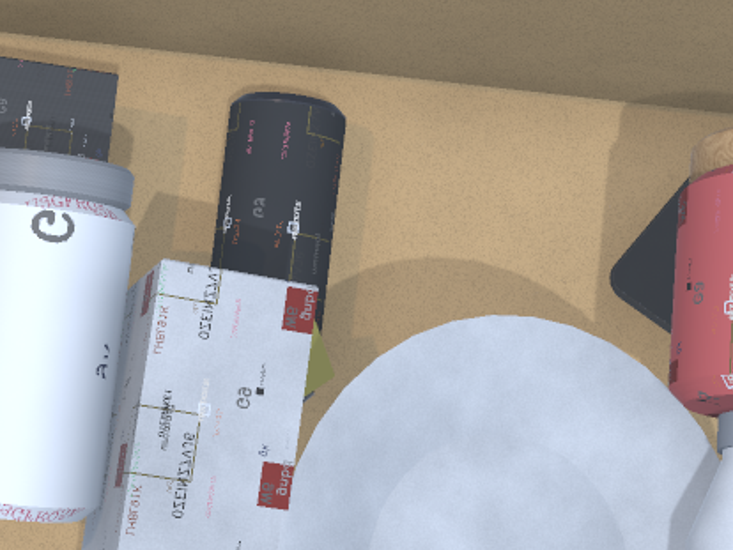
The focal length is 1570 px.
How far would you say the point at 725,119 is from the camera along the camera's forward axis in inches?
29.48

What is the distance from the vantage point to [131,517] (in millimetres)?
517

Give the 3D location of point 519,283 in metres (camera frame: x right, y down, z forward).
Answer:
(0.071, 0.004, 0.737)

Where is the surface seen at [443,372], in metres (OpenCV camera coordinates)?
(0.028, 0.036, 0.578)

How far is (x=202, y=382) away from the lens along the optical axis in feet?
1.743

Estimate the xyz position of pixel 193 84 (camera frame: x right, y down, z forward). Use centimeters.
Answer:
(-8.2, -9.0, 74.1)

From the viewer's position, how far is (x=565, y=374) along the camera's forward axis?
23.61 inches

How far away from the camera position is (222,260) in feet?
2.262

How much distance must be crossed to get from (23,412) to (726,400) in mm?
252

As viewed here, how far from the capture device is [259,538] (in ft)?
1.737

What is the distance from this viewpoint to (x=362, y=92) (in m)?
0.744

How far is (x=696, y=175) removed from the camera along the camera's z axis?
0.604 meters

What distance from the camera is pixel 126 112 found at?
0.739 meters
